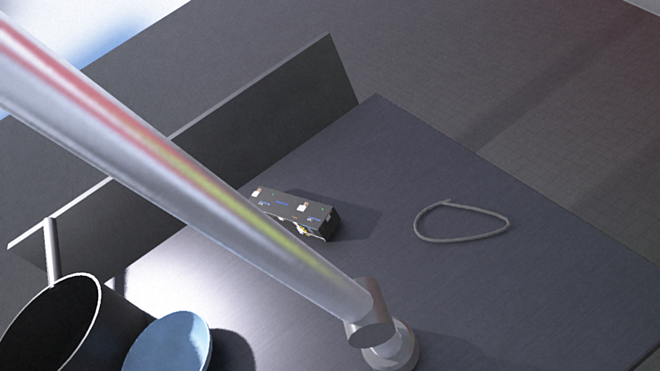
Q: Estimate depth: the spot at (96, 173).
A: 2.54 meters.
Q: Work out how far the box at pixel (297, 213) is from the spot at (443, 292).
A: 0.28 meters.
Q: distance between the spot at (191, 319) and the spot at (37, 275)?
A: 1.88 meters.
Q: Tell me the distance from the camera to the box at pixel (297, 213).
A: 0.71 meters.
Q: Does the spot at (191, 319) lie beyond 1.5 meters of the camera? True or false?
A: False.
